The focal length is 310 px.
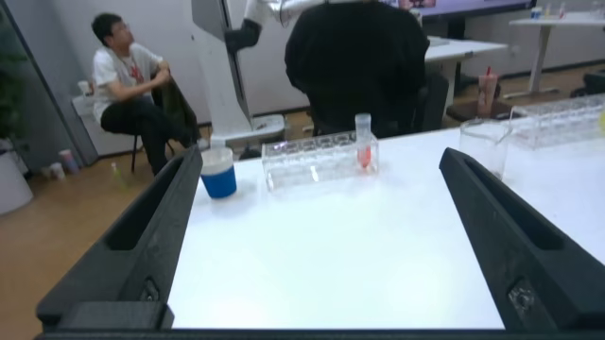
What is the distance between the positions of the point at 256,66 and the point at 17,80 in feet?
6.71

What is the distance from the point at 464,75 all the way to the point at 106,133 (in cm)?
388.1

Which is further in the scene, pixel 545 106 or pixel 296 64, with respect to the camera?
pixel 296 64

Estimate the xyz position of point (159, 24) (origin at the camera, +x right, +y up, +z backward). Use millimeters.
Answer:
(-1354, 1424, -2977)

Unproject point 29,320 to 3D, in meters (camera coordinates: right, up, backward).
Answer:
(-1.182, -0.672, -1.338)

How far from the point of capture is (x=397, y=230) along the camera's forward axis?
18.65 inches

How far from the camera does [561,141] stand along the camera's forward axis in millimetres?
647

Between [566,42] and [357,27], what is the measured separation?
12.678 feet

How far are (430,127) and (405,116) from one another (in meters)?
0.13

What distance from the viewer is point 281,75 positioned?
3.42 m

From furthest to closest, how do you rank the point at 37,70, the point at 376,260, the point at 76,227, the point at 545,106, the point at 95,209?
the point at 37,70 > the point at 95,209 > the point at 76,227 > the point at 545,106 > the point at 376,260

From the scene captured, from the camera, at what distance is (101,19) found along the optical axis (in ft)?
6.51

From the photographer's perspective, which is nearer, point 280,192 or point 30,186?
point 280,192

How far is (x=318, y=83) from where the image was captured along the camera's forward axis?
1325 mm

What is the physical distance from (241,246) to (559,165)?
0.60 metres

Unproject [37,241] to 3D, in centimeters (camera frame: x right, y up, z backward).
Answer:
(-162.0, -45.3, -188.4)

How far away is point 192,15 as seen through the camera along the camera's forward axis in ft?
6.21

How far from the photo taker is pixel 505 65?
349.6 cm

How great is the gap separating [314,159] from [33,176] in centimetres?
342.2

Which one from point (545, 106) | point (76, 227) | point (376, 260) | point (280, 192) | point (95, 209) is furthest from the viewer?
point (95, 209)

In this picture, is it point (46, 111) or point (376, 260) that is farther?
point (46, 111)

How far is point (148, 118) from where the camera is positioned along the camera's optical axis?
82.88 inches

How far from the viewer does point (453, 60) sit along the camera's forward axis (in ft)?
5.74
